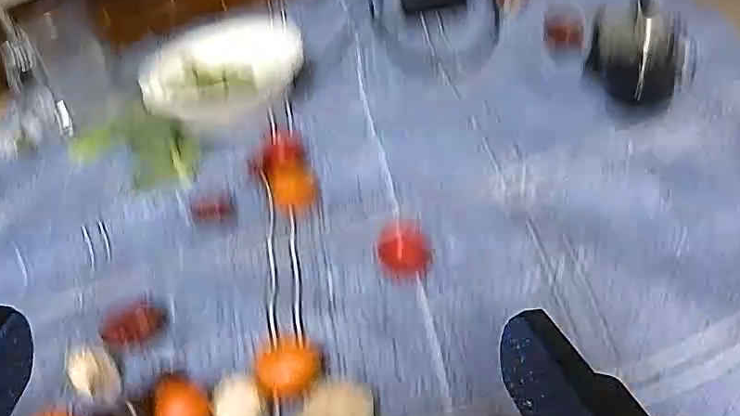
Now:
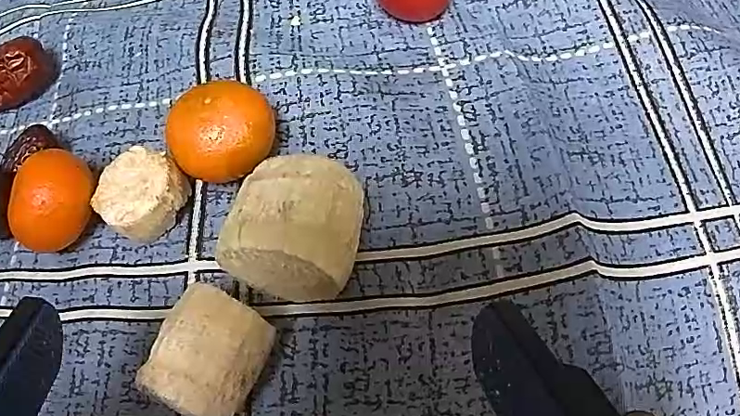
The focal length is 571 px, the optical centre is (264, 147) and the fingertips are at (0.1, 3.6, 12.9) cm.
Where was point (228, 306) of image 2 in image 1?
out of view
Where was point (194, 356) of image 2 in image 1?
out of view
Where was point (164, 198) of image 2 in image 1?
[256, 408]
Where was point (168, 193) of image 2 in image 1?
[258, 405]
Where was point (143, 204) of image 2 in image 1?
[244, 413]
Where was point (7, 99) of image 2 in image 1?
[136, 342]
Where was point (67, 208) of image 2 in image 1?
out of view
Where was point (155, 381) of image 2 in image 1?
out of view
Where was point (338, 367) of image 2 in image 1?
out of view
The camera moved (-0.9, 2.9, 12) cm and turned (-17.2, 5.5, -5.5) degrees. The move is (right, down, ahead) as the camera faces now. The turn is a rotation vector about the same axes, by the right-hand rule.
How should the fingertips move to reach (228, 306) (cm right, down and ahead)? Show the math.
Match in image 1: out of view, so can't triangulate
Depth ≈ 13.2 cm
Right of the camera = (x − centre x) × depth ÷ focal length = (228 − 264) × 13.2 ÷ 571 = -0.8 cm
Down from the camera = (y − centre y) × depth ÷ focal length = (306 − 147) × 13.2 ÷ 571 = 3.7 cm
Offset = (right, down, depth) − fingertips = (-0.8, 3.7, 13.2) − (0.1, 3.6, 12.9) = (-0.9, 0.1, 0.3) cm
Between the fingers? yes
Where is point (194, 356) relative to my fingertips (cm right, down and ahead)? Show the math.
Match in image 1: out of view, so can't triangulate
Depth ≈ 12.6 cm
Right of the camera ≈ -1.6 cm
Down from the camera ≈ 4.9 cm
Offset = (right, down, depth) − fingertips = (-1.6, 4.9, 12.6) − (0.1, 3.6, 12.9) = (-1.7, 1.3, -0.3) cm
Between the fingers? maybe
